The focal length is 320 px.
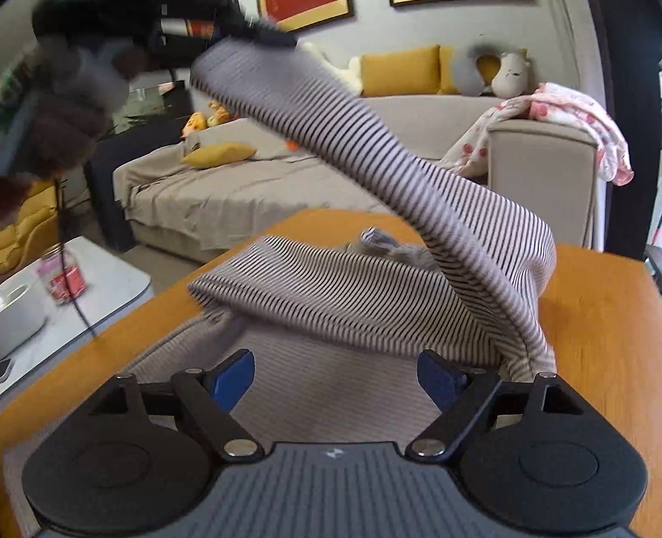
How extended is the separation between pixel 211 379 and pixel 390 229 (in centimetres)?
35.3

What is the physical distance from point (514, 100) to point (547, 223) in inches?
11.96

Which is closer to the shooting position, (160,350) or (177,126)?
(160,350)

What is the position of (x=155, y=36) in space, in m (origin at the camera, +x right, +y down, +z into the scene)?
(-0.118, -0.158, 0.147)

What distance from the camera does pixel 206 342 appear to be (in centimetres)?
22.1

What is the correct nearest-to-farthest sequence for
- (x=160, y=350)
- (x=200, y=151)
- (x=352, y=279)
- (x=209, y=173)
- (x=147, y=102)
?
1. (x=160, y=350)
2. (x=352, y=279)
3. (x=209, y=173)
4. (x=200, y=151)
5. (x=147, y=102)

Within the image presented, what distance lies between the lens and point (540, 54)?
89.0cm

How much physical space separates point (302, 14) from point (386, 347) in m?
2.013

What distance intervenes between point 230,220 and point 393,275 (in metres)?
1.030

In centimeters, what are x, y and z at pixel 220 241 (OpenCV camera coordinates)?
(-46.1, -11.5, 127.5)

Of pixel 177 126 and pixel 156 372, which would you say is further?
pixel 177 126

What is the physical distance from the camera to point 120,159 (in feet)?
6.340

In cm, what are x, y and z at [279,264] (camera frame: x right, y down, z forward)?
(-4.9, -0.4, 30.2)

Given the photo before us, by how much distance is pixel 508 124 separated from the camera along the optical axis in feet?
1.779

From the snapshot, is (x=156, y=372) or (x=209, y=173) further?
(x=209, y=173)

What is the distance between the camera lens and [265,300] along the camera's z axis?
253mm

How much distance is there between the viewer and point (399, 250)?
0.974 feet

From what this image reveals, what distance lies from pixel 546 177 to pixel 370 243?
0.467m

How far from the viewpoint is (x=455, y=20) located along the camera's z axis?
1.052m

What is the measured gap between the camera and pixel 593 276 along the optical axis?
256mm

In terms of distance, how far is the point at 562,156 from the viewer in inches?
18.47

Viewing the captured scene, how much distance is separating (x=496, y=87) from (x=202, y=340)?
127.0 centimetres

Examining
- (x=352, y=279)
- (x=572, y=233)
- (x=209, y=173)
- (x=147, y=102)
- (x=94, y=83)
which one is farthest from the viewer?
(x=147, y=102)
